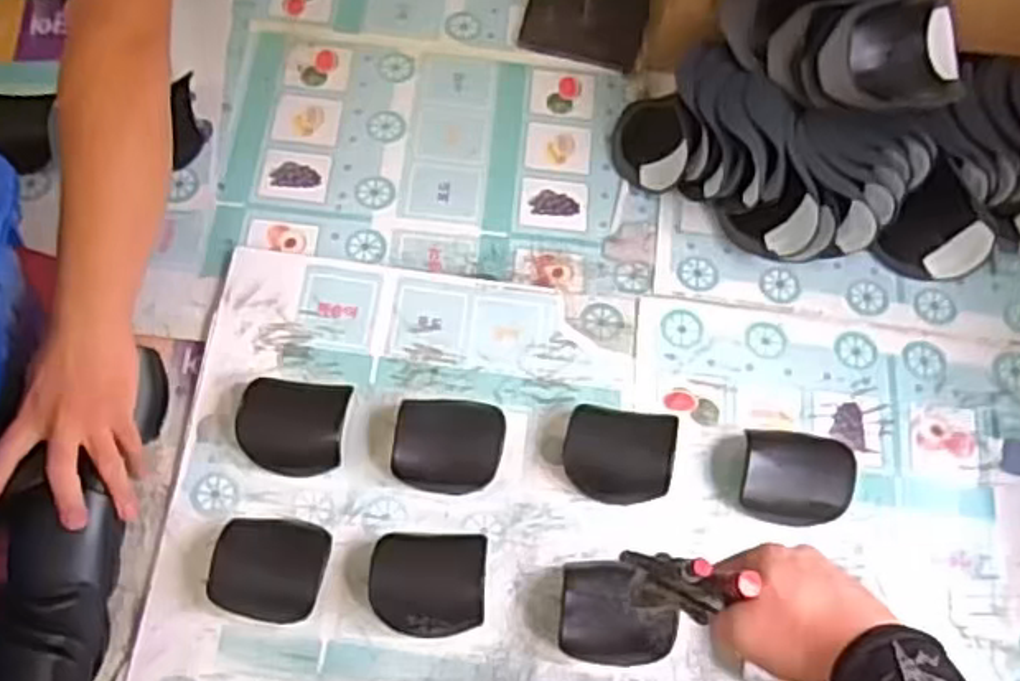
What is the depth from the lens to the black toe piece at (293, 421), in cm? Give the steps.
Edge pixels: (233, 425), (345, 425)
Real span across the line of sight ≈ 9.7 cm
Apparent span = 345 - 233 = 112 px
Focal length ≈ 930 px
Depth = focal length × real span / apparent span = 930 × 9.7 / 112 = 80.5 cm
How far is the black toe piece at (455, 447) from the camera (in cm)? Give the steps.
Edge pixels: (391, 447), (503, 447)
Real span across the line of sight ≈ 9.7 cm
Apparent span = 503 - 391 = 112 px
Depth = focal length × real span / apparent span = 930 × 9.7 / 112 = 80.5 cm
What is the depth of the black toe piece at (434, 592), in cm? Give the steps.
Edge pixels: (366, 584), (485, 584)
Real span across the line of sight ≈ 9.7 cm
Apparent span = 485 - 366 = 119 px
Depth = focal length × real span / apparent span = 930 × 9.7 / 119 = 75.8 cm
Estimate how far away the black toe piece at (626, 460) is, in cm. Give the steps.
Edge pixels: (560, 453), (676, 453)
Real span across the line of sight ≈ 10.1 cm
Apparent span = 676 - 560 = 116 px
Depth = focal length × real span / apparent span = 930 × 10.1 / 116 = 81.0 cm
